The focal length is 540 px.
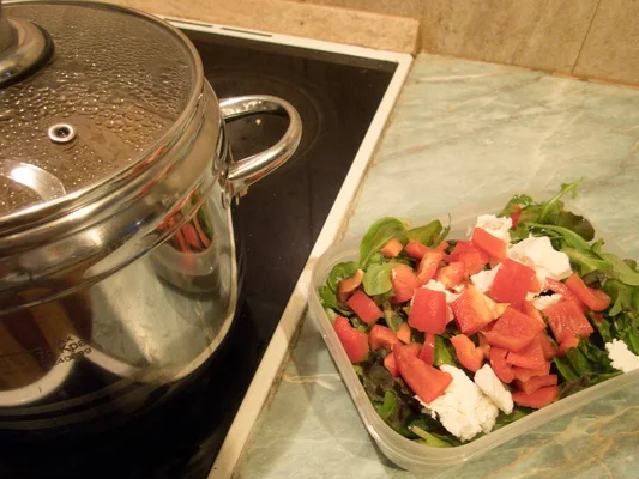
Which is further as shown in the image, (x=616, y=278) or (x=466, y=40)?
(x=466, y=40)

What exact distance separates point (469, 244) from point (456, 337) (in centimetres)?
13

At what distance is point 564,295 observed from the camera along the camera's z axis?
1.88 feet

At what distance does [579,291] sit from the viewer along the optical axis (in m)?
0.58

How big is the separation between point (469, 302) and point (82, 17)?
468mm

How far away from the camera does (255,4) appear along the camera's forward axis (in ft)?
3.44

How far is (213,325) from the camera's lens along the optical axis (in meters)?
0.51

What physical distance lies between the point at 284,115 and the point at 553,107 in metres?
0.60

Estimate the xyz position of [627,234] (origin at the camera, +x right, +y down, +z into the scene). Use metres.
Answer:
(0.42, -0.01, 0.74)

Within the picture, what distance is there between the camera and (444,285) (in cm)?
58

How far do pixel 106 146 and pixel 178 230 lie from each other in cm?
8

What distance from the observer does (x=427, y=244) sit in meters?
0.65

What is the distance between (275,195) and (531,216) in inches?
13.7

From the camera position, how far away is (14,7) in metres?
0.54

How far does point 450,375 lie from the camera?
0.51 metres

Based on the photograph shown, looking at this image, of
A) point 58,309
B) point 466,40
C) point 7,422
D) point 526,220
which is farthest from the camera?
point 466,40

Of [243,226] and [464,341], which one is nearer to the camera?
[464,341]

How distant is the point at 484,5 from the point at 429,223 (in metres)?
0.51

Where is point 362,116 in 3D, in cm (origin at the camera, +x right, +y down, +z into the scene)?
(7, -21, 92)

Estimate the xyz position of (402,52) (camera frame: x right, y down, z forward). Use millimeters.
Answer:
(157, -356, 1033)

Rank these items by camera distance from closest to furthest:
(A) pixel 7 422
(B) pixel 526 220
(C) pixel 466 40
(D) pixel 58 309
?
(D) pixel 58 309, (A) pixel 7 422, (B) pixel 526 220, (C) pixel 466 40

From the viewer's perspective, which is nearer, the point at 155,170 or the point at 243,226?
the point at 155,170

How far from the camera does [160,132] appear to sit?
1.30 ft
